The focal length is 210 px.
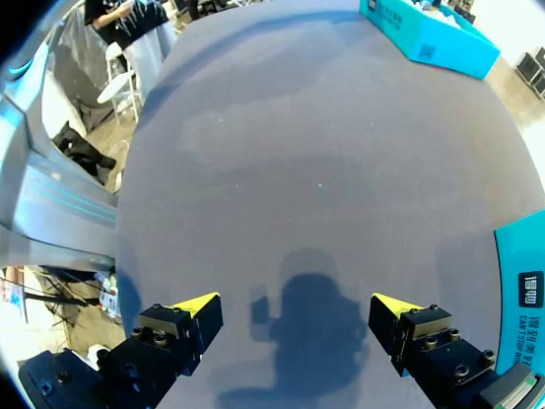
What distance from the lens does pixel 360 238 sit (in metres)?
0.230

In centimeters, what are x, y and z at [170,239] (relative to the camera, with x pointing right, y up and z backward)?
(-14.9, -4.8, -27.4)

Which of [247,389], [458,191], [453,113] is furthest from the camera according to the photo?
[453,113]

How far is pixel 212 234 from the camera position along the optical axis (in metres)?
0.265

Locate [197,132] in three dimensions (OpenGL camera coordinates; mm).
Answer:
(-131, 124, -327)

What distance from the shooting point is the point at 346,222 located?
23.9 centimetres

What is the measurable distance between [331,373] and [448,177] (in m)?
0.323

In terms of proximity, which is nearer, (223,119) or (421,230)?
(421,230)

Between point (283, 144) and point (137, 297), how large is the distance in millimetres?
328

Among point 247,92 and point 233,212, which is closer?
point 233,212

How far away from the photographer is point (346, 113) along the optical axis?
289mm

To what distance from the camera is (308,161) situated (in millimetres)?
272

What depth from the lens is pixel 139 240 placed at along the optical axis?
28.5 cm

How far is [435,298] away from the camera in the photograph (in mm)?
185

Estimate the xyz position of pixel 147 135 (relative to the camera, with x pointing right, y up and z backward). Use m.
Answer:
(-0.262, 0.146, -0.358)

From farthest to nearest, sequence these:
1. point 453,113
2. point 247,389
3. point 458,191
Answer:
point 453,113, point 458,191, point 247,389

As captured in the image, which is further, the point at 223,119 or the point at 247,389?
the point at 223,119

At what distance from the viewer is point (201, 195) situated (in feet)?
0.937

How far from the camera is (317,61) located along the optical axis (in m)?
0.342

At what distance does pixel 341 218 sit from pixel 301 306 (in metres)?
0.117

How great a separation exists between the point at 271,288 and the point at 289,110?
261 millimetres

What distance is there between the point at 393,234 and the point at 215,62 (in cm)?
51.0

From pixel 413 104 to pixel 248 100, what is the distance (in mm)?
293
